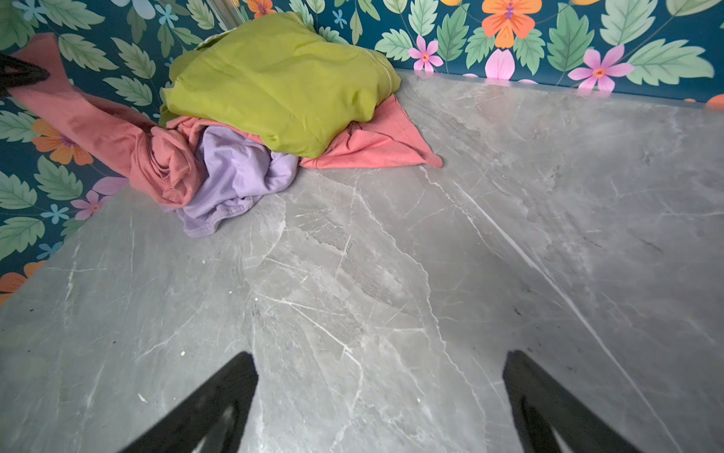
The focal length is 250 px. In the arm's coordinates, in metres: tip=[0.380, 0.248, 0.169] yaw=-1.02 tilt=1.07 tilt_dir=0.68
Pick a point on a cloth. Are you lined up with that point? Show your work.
Cloth: at (98, 125)
Going straight down, the gripper lands at: (417, 384)
Gap right in the image: about -0.320 m
Gap up in the image: about 0.233 m
Image right, in the arm's axes = (cos(yaw), sin(yaw)) = (cos(-1.02), sin(-1.02)) = (0.523, -0.852)
Image up, in the arm's axes = (-sin(yaw), cos(yaw)) = (0.852, 0.523)
Move = gap right * image right + gap up * image up = -0.320 * (0.523, -0.852) + 0.233 * (0.852, 0.523) = (0.031, 0.394) m
New position = tip + move = (0.380, 0.248) + (0.031, 0.394) = (0.411, 0.642) m
Distance to move = sqrt(0.031^2 + 0.394^2) = 0.395 m
Lined up (within 0.02 m)? 0.395 >= 0.02, so no
